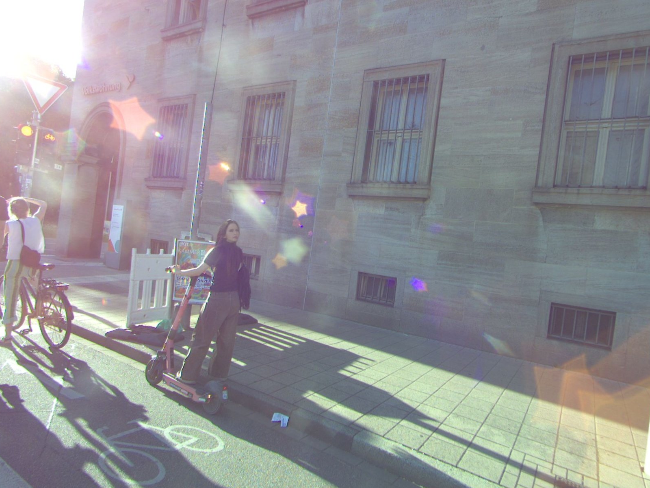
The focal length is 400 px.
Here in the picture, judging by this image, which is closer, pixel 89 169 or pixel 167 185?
pixel 167 185

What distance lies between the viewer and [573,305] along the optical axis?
5.74 m

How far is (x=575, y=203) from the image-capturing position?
5.75 metres

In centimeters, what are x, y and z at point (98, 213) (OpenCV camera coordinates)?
(-818, -107, 1488)

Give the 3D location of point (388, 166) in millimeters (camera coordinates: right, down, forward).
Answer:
(1265, -1463, 7899)

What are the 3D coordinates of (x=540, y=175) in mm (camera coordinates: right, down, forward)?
(3346, -1022, 6116)

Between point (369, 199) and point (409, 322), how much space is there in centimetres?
236

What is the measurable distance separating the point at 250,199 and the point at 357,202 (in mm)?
2864

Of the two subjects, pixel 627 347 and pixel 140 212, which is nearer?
pixel 627 347

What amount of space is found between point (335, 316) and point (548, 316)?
3756mm

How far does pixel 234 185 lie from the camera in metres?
9.65

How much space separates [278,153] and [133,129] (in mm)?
5764

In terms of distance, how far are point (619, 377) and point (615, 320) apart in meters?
0.76

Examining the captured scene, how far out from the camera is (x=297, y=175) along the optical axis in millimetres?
8721

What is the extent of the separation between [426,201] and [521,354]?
2.87m

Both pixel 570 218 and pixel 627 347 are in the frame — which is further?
pixel 570 218

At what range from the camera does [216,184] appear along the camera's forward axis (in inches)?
398

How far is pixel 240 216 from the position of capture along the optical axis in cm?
959

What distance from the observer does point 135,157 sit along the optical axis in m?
12.2

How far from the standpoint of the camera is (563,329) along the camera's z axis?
5.87 meters

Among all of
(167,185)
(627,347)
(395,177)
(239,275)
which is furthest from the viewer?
(167,185)

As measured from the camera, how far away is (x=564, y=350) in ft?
18.9

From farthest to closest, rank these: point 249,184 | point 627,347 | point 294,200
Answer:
point 249,184 > point 294,200 > point 627,347
